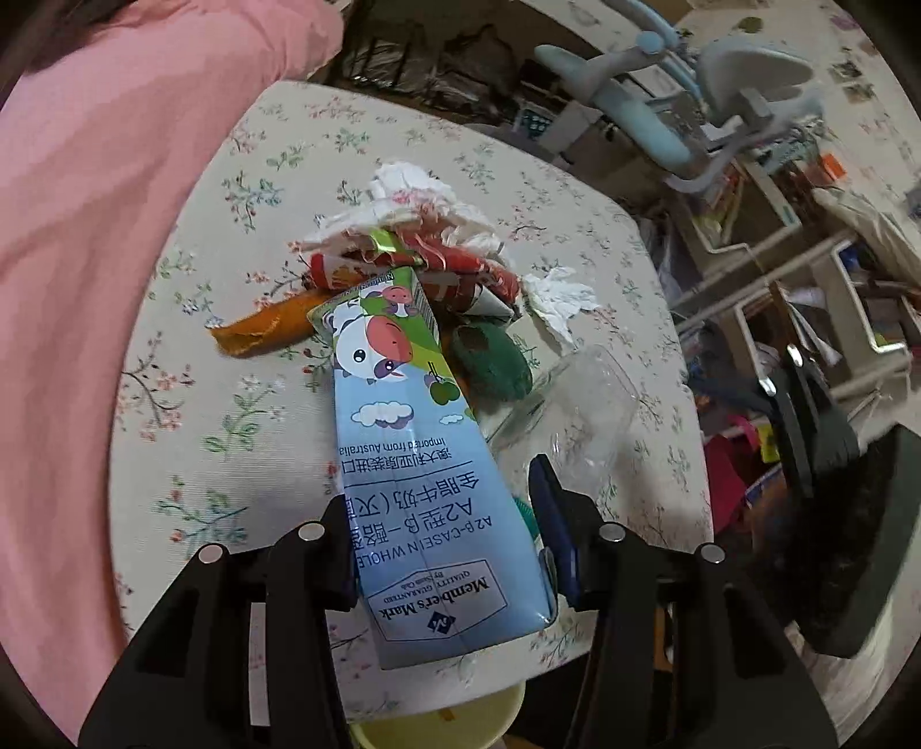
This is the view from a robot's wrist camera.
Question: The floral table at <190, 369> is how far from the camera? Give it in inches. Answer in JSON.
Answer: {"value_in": 4.9}

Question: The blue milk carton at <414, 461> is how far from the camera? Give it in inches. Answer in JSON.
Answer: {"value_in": 3.9}

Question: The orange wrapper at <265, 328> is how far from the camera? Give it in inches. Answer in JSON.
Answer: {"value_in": 5.6}

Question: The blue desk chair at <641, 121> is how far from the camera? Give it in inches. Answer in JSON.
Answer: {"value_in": 18.2}

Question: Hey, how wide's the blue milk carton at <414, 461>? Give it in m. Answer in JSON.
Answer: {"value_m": 0.044}

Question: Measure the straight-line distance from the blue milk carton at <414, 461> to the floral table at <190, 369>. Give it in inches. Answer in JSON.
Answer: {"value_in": 4.4}

